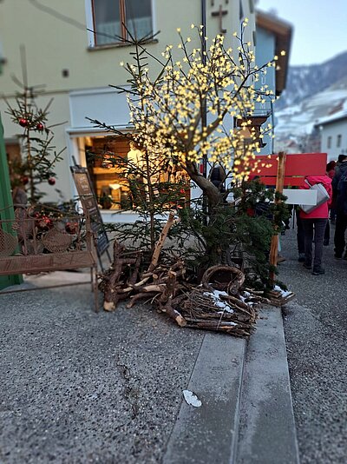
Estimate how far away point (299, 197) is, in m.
3.250
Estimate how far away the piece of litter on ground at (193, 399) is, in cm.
186.1
